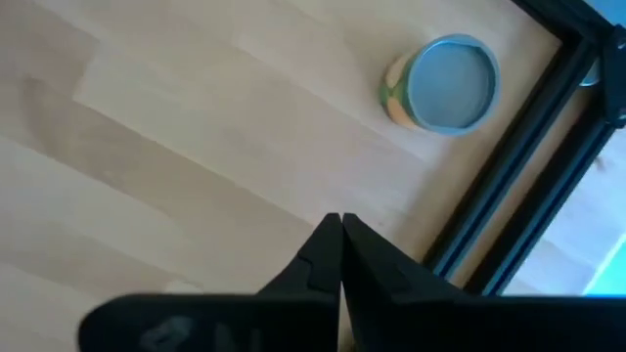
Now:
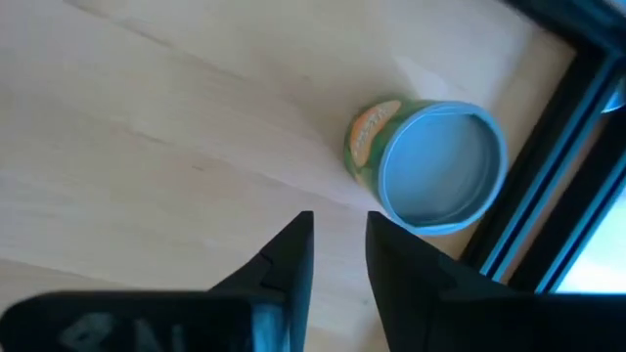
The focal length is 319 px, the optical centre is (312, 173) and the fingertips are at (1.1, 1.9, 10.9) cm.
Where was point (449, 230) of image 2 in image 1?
[460, 132]
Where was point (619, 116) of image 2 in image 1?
[596, 92]
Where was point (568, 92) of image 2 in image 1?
[555, 68]
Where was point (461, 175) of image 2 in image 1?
[468, 93]
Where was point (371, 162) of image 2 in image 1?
[401, 78]
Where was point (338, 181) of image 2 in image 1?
[376, 117]
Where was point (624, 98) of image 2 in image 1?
[598, 75]
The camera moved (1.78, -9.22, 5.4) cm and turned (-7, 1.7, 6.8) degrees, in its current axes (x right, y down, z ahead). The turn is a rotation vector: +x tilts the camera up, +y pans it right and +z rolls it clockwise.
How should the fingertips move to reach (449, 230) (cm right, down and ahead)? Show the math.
Match in image 1: (460, 132)
Lens distortion: small
With the camera's turn undone = (460, 132) rotated by (7, -1.7, -6.8) degrees = (444, 75)
Disparity in y = 75 - 230 = -155 px
Pixels from centre = 75 - 173 = -98 px
Depth = (focal length * move down - pixels from centre * move ahead) / disparity = (319 * (-9.22) - (-98) * 5.4) / (-155) = (-2941.18 - (-529.2)) / (-155) = -2411.98 / (-155) = 15.6 cm
Right of the camera = (x - centre x) * depth / focal length = (449 - 312) * 15.6 / 319 = 6.7 cm
Down from the camera = (y - centre y) * depth / focal length = (230 - 173) * 15.6 / 319 = 2.8 cm
From the fingertips = (right, down, depth) - fingertips = (6.7, 2.8, 15.6) - (1.1, 1.9, 10.9) = (5.6, 0.9, 4.7) cm
Is that point where the fingertips would close? no
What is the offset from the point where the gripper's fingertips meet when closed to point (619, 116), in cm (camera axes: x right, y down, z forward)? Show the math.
Match in image 1: (596, 92)
Lens distortion: small
With the camera's turn undone = (596, 92) rotated by (7, -1.7, -6.8) degrees = (578, 18)
Disparity in y = 18 - 116 = -98 px
Pixels from centre = 18 - 173 = -155 px
Depth = (focal length * move down - pixels from centre * move ahead) / disparity = (319 * (-9.22) - (-155) * 5.4) / (-98) = (-2941.18 - (-837)) / (-98) = -2104.18 / (-98) = 21.5 cm
Right of the camera ≈ 21.1 cm
Down from the camera ≈ -3.8 cm
From the fingertips = (right, down, depth) - fingertips = (21.1, -3.8, 21.5) - (1.1, 1.9, 10.9) = (20.0, -5.7, 10.6) cm
Is that point where the fingertips would close? no
